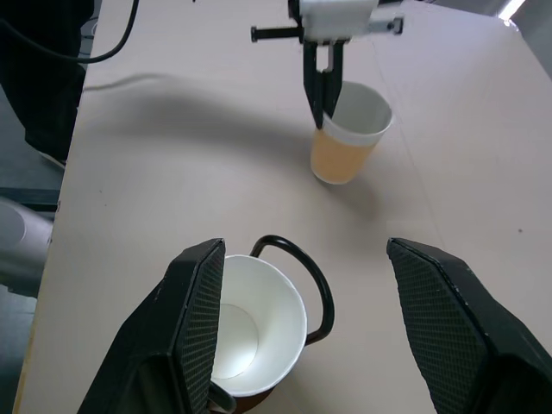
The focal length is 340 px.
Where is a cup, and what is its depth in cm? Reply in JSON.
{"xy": [348, 137], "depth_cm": 31.1}
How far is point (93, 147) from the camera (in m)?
0.330
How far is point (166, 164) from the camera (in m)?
0.341
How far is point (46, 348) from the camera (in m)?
0.245
